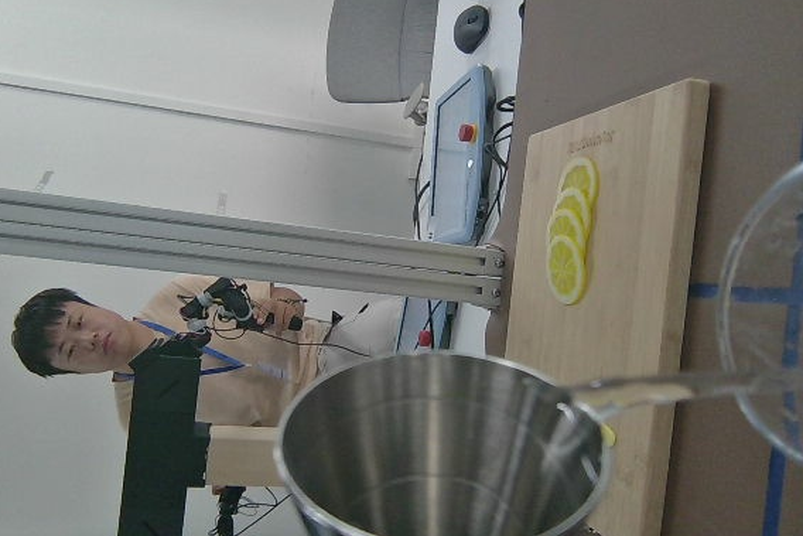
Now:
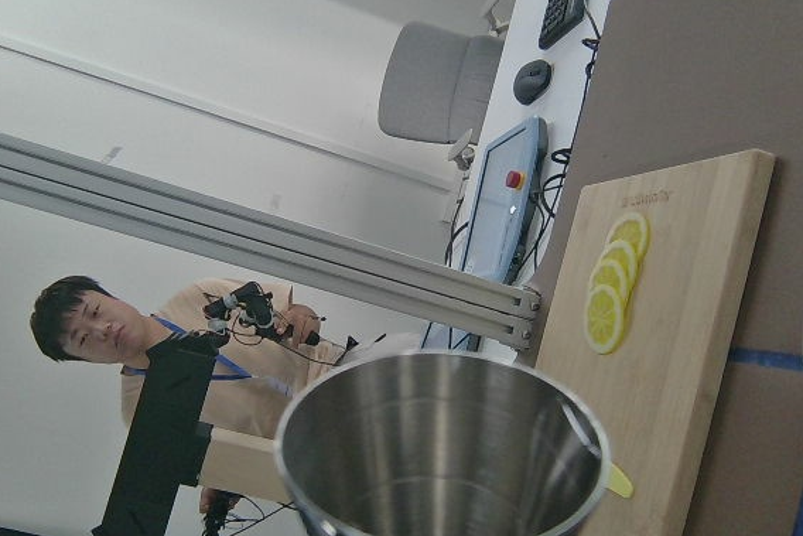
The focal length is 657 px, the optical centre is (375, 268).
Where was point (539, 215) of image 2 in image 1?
[496, 166]
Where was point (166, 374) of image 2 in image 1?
[154, 381]
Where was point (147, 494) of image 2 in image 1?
[156, 502]
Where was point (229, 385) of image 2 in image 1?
[223, 377]
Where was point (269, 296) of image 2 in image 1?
[243, 287]
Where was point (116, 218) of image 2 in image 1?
[61, 246]
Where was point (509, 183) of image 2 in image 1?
[463, 137]
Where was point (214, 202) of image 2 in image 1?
[158, 213]
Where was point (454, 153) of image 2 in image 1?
[409, 110]
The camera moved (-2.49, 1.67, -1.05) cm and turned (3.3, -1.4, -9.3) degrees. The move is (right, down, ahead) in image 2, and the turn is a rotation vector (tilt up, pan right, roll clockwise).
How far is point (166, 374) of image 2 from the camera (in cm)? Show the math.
In image 1: (154, 381)
Lens distortion: small
Corrected for the turn = (154, 381) rotated by (-3.3, 1.4, 9.3) degrees = (151, 383)
Parallax in x = 151 - 166 = -15 px
Pixels from centre = 151 - 375 = -224 px
Depth = (focal length * move right - pixels from centre * move ahead) / parallax = (657 * (-2.49) - (-224) * (-1.05)) / (-15) = (-1635.93 - 235.2) / (-15) = -1871.13 / (-15) = 124.7 cm
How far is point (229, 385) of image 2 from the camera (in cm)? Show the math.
In image 1: (223, 377)
Lens distortion: small
Corrected for the turn = (223, 377) rotated by (-3.3, 1.4, 9.3) degrees = (220, 390)
Parallax in x = 220 - 229 = -9 px, too small to triangulate
Depth ≈ 177.6 cm
